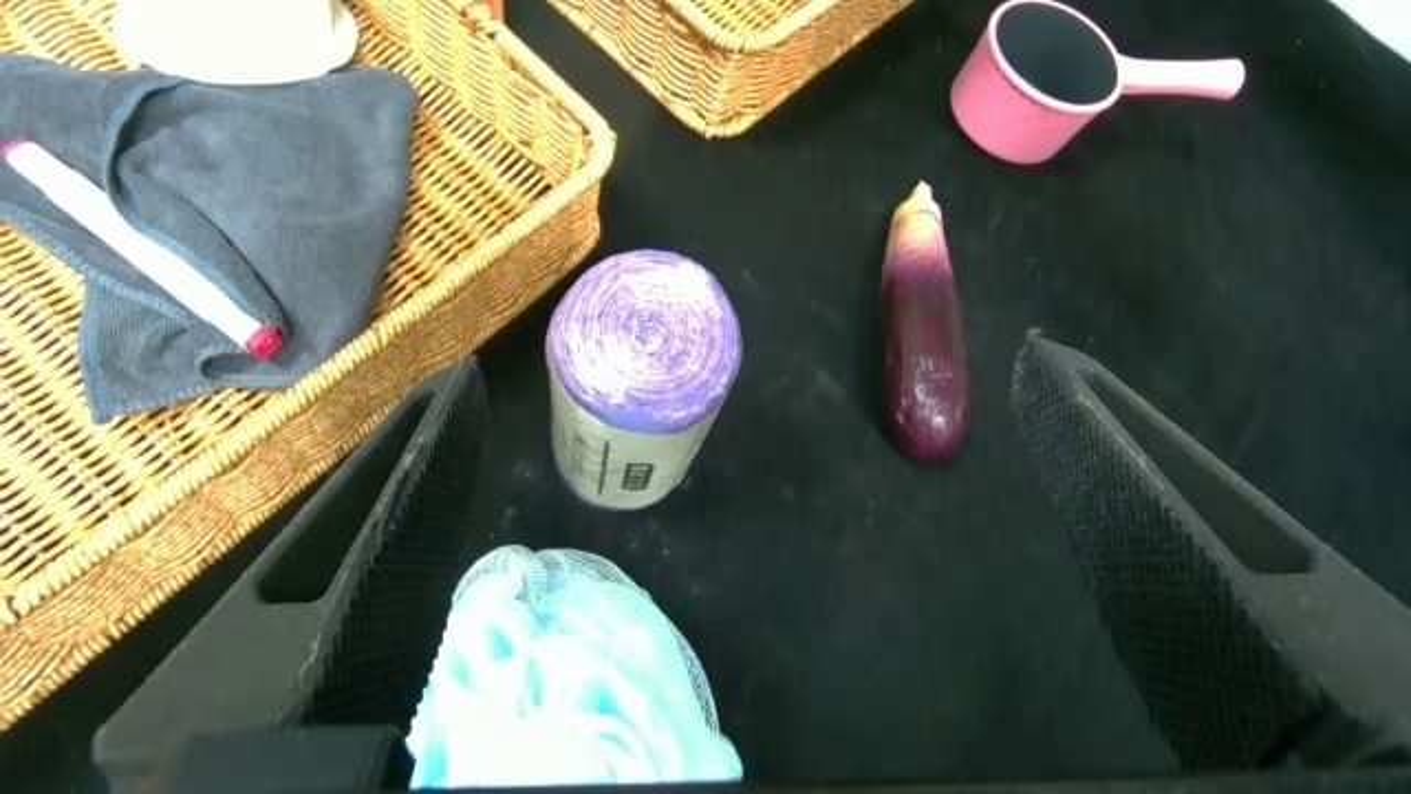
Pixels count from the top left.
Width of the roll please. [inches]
2.3 inches
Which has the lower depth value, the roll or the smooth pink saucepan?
The roll
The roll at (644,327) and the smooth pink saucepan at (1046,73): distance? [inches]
14.2 inches
